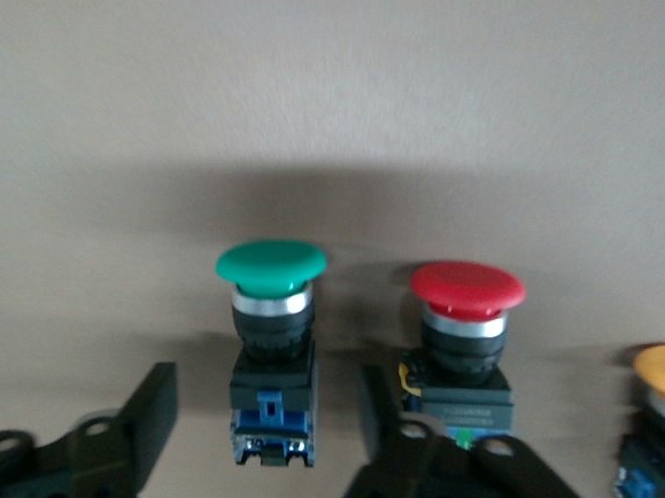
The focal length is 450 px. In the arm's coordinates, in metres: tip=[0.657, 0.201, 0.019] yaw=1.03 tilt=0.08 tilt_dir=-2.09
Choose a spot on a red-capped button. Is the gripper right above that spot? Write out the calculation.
Red-capped button: pixel (468, 342)
Spot straight below the gripper: (271, 386)
Error right in the picture ~ 0.070 m
Error up in the picture ~ 0.019 m
Picture right, in the arm's axes = (cos(yaw), sin(yaw)) = (cos(1.03), sin(1.03)) = (0.515, 0.857)
Picture up, in the arm's axes = (-sin(yaw), cos(yaw)) = (-0.857, 0.515)
Move = error right * picture right + error up * picture up = 0.070 * (0.515, 0.857) + 0.019 * (-0.857, 0.515) = (0.020, 0.070) m
Goal = tip + move = (0.657, 0.201) + (0.020, 0.070) = (0.677, 0.271) m
Distance to move = sqrt(0.020**2 + 0.070**2) = 0.073 m
Lined up (within 0.02 m)? 0.073 >= 0.02, so no
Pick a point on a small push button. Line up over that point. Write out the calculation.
Small push button: pixel (271, 349)
Spot straight below the gripper: (271, 386)
Error right in the picture ~ 0.001 m
Error up in the picture ~ 0.017 m
Picture right, in the arm's axes = (cos(yaw), sin(yaw)) = (cos(1.03), sin(1.03)) = (0.515, 0.857)
Picture up, in the arm's axes = (-sin(yaw), cos(yaw)) = (-0.857, 0.515)
Move = error right * picture right + error up * picture up = 0.001 * (0.515, 0.857) + 0.017 * (-0.857, 0.515) = (-0.014, 0.010) m
Goal = tip + move = (0.657, 0.201) + (-0.014, 0.010) = (0.643, 0.211) m
Distance to move = sqrt((-0.014)**2 + 0.010**2) = 0.017 m
Lined up before the move (within 0.02 m)? 0.017 < 0.02, so yes
